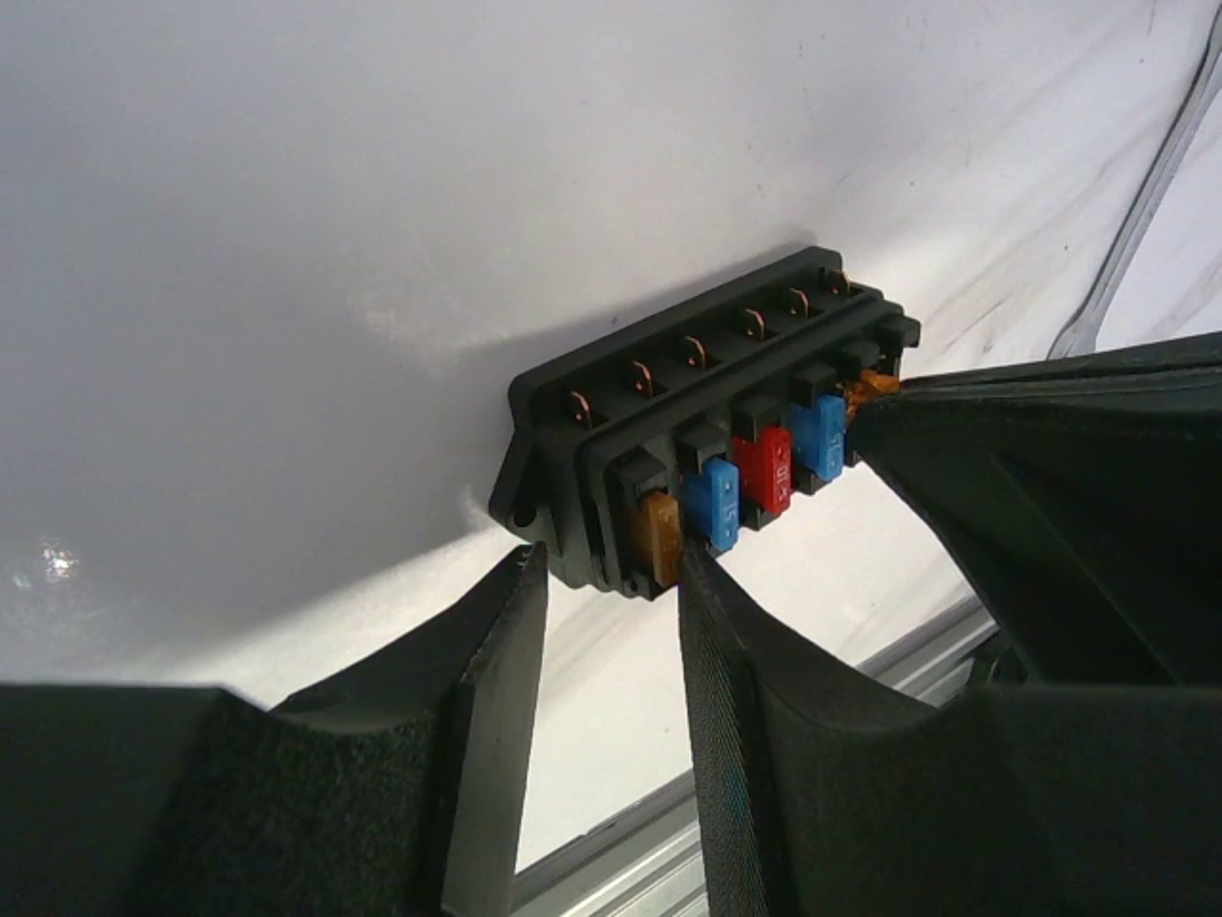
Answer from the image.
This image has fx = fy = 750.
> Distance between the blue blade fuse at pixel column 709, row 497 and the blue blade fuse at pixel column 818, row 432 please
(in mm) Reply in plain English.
About 33 mm.
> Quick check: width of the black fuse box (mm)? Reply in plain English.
It measures about 52 mm.
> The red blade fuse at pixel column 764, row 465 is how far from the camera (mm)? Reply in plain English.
The camera is 157 mm from the red blade fuse at pixel column 764, row 465.
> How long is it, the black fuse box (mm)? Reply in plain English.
Looks like 105 mm.
